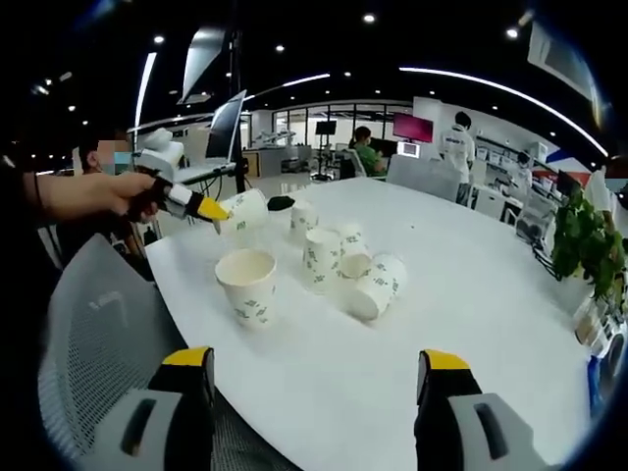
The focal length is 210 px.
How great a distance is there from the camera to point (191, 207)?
9.92 inches

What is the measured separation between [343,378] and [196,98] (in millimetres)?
6043

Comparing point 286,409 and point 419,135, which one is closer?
point 286,409

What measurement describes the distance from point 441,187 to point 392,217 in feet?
1.880

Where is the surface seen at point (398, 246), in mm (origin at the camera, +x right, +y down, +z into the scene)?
(198, -15, 462)

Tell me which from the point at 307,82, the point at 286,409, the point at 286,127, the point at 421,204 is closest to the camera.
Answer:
the point at 286,409

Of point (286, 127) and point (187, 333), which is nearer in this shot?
point (187, 333)

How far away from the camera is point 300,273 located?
0.369 meters

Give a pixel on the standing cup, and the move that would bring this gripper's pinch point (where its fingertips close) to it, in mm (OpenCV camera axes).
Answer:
[247, 285], offset (-80, -23, 74)

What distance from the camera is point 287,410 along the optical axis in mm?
165

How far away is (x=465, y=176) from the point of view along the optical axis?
69.44 inches

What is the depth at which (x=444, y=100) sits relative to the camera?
312.9cm

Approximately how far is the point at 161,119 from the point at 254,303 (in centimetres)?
665.2

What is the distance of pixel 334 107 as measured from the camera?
183.61 inches

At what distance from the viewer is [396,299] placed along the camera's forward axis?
312mm

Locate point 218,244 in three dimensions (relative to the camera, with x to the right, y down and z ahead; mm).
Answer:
(-228, -20, 453)

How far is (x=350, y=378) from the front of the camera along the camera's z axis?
7.89 inches

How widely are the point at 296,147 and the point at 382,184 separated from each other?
4.372 m
